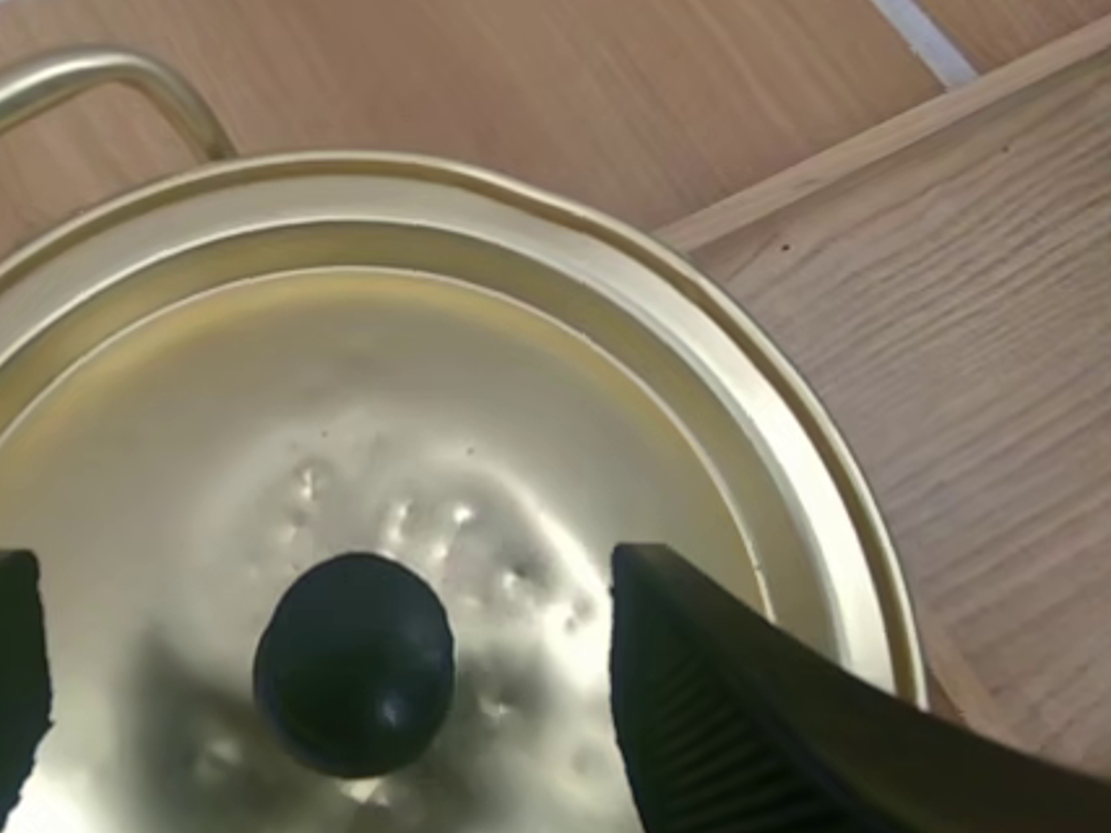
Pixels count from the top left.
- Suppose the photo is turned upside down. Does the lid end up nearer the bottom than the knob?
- Yes
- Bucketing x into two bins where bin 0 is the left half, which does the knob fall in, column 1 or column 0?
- Column 0
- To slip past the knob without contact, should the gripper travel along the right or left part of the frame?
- Right
